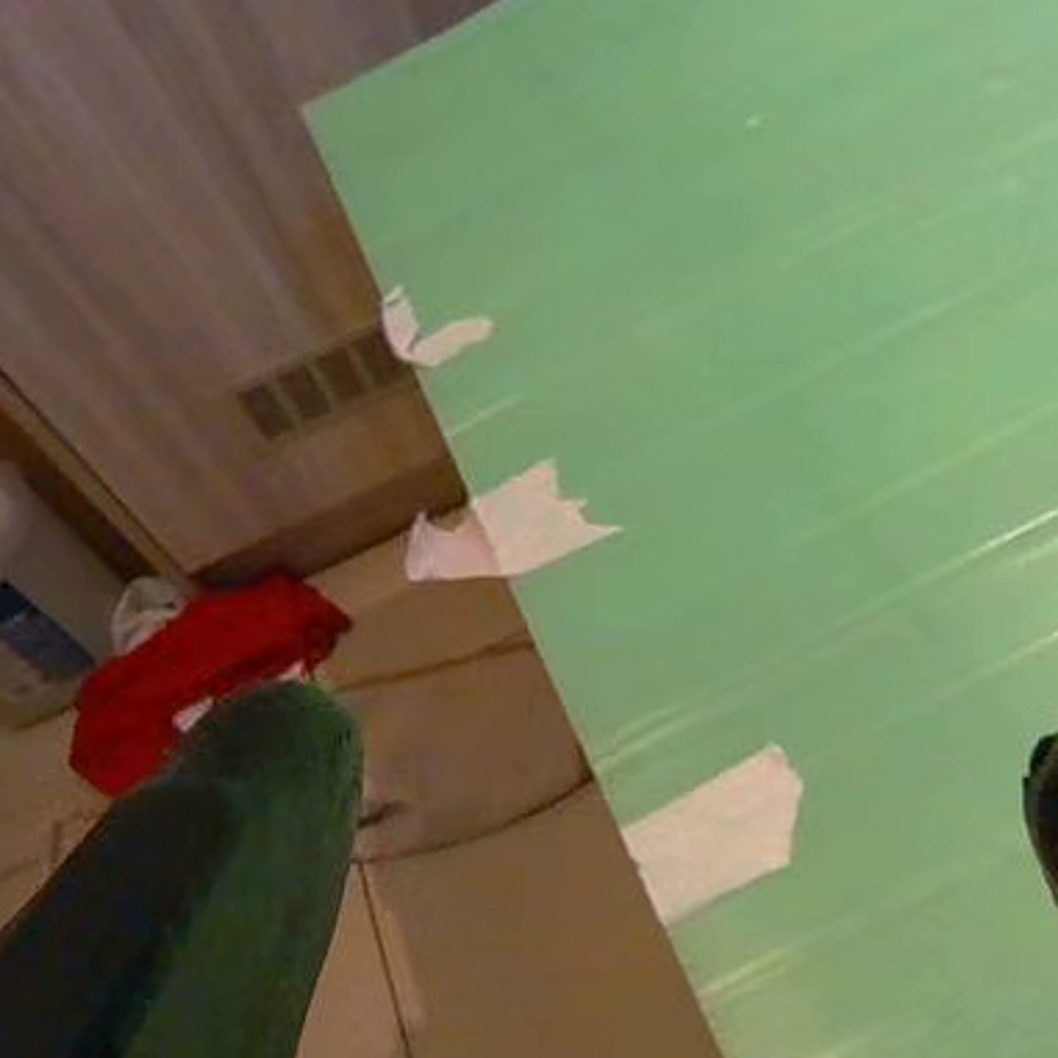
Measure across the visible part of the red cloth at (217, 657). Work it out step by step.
True span ≈ 25.1 cm
Endpoints: (70, 758), (313, 592)
Apparent span = sqrt((313 - 70)^2 + (758 - 592)^2) = 294 px
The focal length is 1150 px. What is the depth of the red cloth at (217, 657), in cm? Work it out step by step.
Depth = focal length * true span / apparent span = 1150 * 25.1 / 294 = 98.2 cm
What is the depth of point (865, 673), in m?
0.314
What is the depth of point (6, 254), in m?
0.782
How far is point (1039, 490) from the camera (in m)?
0.333
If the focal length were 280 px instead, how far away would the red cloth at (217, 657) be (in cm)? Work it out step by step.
Depth = focal length * true span / apparent span = 280 * 25.1 / 294 = 23.9 cm
